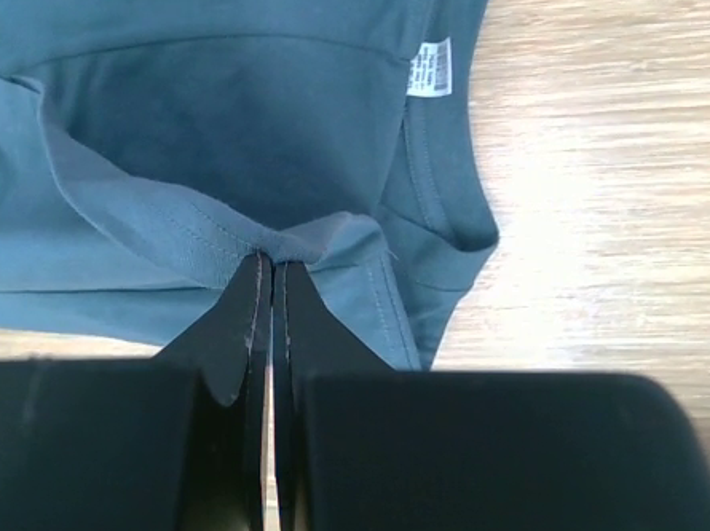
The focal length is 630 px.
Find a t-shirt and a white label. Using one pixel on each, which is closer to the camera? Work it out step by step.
T-shirt: at (78, 77), depth ≈ 32.3 cm
White label: at (433, 64), depth ≈ 29.2 cm
Comparison: 29.2 < 32.3
Closer: white label
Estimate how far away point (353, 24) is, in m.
0.297
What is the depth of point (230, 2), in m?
0.305
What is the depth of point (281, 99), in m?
0.309
